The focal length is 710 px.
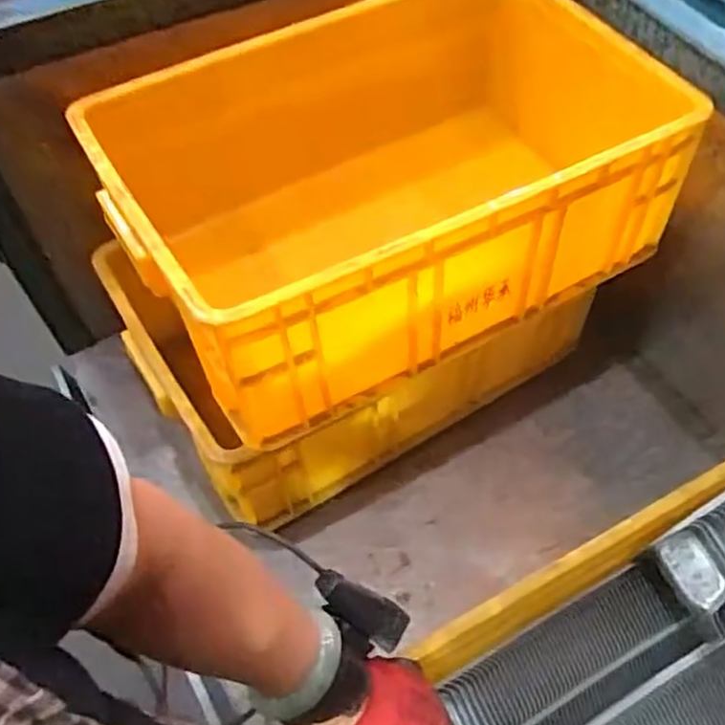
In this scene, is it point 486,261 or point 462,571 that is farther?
point 462,571

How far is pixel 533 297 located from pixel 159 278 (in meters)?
0.340

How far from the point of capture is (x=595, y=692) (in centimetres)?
59.8

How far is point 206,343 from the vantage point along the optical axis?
0.580 metres

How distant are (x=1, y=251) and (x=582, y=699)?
0.718 metres

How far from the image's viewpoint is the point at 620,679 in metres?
0.601

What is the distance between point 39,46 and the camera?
2.088 ft

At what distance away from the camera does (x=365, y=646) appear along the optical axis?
487mm

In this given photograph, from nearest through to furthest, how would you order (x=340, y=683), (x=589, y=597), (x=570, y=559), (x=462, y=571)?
(x=340, y=683) < (x=570, y=559) < (x=589, y=597) < (x=462, y=571)

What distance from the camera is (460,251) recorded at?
1.866ft

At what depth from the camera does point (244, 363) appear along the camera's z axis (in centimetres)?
55.3

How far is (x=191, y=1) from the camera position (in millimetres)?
662

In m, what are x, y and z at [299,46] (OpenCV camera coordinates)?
(-0.055, -0.289, 0.685)

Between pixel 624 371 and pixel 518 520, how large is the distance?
24.8 cm

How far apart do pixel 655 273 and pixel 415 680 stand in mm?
546

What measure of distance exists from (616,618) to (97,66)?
2.234 ft

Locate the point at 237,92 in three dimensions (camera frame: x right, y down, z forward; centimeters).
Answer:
(-11.4, -24.9, 69.4)

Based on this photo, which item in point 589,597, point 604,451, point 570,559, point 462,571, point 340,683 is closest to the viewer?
point 340,683

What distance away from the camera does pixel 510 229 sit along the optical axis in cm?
58.3

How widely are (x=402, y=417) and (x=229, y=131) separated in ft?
1.098

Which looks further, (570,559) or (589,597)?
(589,597)

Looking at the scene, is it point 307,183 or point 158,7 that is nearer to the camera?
point 158,7

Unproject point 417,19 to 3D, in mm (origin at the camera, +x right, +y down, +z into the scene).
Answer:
(58, -342, 740)
